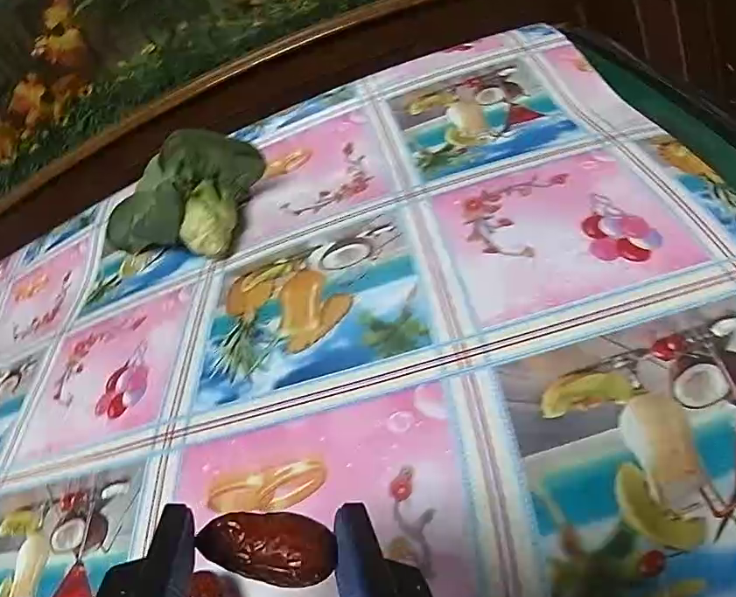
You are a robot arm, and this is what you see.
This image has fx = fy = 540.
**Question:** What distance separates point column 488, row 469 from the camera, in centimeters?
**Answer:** approx. 18.0 centimeters

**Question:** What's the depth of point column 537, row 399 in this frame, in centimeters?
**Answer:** approx. 19.6 centimeters

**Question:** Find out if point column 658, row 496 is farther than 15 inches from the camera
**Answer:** no

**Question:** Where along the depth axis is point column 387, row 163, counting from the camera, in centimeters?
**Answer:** approx. 38.8 centimeters

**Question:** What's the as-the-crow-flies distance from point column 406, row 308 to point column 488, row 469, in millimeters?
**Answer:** approx. 101 millimeters

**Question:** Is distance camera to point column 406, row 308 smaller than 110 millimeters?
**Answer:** no

